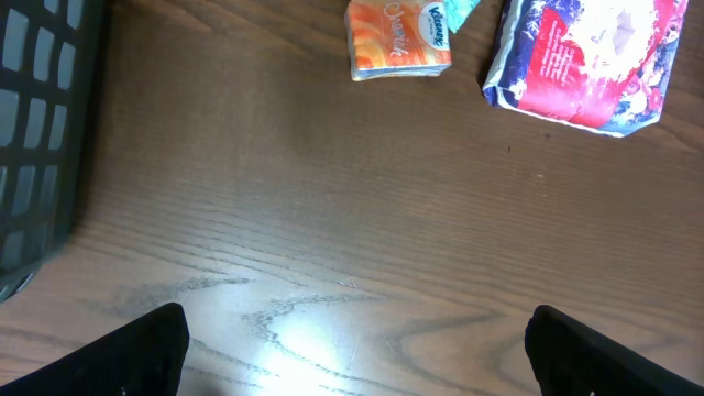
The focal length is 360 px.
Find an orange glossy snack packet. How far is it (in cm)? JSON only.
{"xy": [397, 29], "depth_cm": 25.6}
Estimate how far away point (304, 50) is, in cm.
27.7
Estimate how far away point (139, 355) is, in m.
0.077
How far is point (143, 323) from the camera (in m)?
0.080
